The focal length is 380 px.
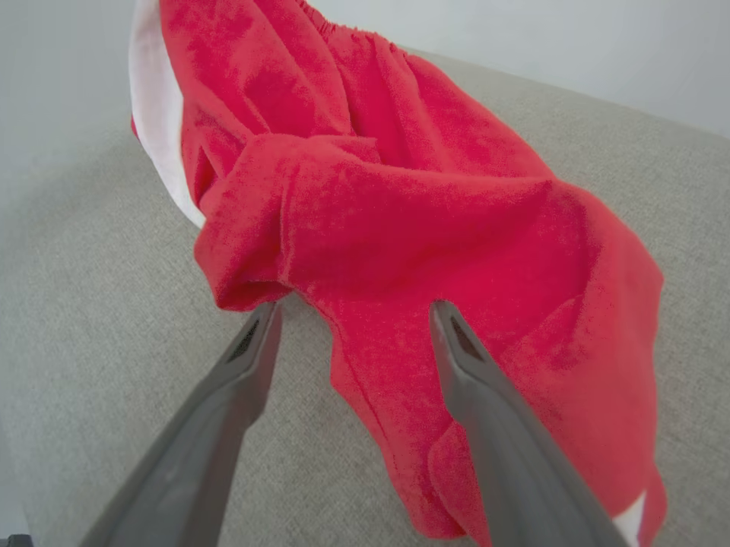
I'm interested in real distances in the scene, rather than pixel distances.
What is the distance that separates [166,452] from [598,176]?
9.48 inches

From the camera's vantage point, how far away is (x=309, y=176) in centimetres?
11.5

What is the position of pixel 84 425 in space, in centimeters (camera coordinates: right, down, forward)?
(-13.0, 7.0, 16.9)

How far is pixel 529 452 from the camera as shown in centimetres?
6.3

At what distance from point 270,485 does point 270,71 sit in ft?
0.541

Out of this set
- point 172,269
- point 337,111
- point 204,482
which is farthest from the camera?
point 172,269

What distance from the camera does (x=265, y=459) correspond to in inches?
5.59

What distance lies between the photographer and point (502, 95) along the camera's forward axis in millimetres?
298

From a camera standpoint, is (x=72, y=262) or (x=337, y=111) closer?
(x=337, y=111)

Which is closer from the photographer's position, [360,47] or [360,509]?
[360,509]

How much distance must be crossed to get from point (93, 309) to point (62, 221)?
109mm

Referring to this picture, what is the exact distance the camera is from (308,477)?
0.135 meters

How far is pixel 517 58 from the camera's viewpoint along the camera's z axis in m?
0.489

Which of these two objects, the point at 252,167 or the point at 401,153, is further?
the point at 401,153

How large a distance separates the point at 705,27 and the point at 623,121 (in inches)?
7.87

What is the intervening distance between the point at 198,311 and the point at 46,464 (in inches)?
3.61

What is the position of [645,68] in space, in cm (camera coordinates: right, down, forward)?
(30.7, -22.5, 39.3)

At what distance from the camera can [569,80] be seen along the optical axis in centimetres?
45.7

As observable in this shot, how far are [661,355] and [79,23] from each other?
1.007 m

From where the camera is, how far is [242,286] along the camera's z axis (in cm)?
14.3

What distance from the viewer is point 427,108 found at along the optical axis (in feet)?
0.674

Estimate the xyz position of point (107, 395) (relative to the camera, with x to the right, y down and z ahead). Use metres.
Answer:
(-0.122, 0.058, 0.174)

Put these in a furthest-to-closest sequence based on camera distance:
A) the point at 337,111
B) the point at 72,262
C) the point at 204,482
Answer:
1. the point at 72,262
2. the point at 337,111
3. the point at 204,482
